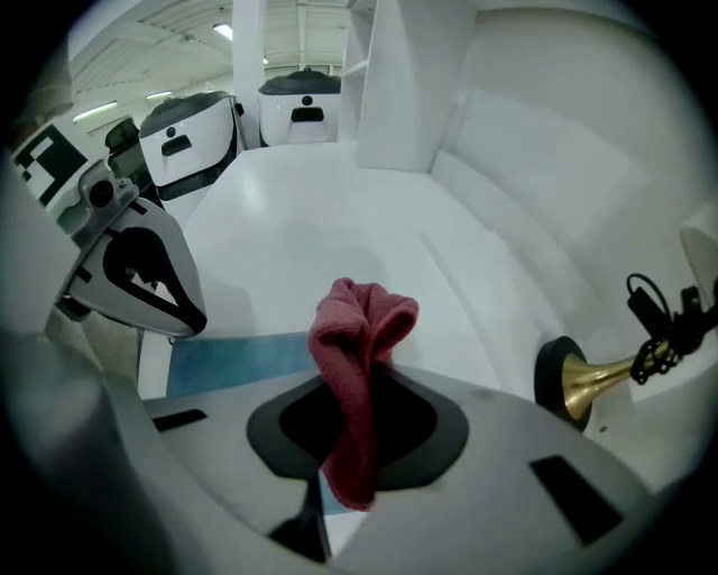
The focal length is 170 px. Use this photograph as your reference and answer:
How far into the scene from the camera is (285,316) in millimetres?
151

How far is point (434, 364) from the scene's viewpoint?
144mm

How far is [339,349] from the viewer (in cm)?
8.6

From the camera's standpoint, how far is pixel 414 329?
0.161 meters

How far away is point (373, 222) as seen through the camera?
0.245 metres

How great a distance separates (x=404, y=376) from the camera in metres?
0.077

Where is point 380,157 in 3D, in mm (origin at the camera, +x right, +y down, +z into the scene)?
(38, -307, 349)

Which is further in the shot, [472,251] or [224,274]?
[472,251]

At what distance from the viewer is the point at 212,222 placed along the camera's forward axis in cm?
20.2

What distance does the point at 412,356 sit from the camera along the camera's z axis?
0.146 m

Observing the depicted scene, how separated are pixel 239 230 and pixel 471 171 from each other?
0.466 m

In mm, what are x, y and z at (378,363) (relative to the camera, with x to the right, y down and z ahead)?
(8, 46, 96)

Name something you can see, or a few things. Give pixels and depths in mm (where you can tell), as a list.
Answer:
- cloth (357, 372): 85 mm
- notebook (241, 363): 118 mm
- brass lamp (595, 381)

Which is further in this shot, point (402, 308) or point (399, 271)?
point (399, 271)

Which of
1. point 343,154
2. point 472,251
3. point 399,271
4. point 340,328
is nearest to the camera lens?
point 340,328

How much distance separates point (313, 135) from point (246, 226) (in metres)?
0.750

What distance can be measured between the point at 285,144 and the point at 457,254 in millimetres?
891

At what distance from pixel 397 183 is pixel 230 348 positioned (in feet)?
1.310
